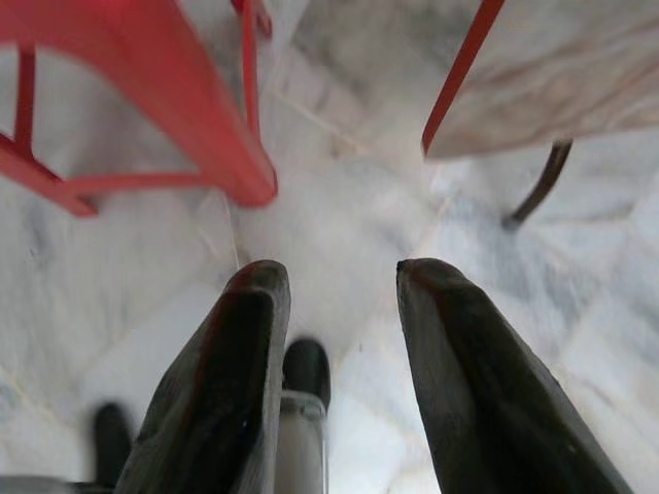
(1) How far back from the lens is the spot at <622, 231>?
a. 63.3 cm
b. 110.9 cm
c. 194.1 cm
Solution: a
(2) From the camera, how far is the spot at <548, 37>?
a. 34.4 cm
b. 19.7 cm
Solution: b
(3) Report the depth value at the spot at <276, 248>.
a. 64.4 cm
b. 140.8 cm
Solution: a
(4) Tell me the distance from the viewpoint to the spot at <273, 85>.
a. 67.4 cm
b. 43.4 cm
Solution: a
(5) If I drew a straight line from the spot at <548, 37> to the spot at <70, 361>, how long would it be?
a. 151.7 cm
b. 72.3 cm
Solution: b
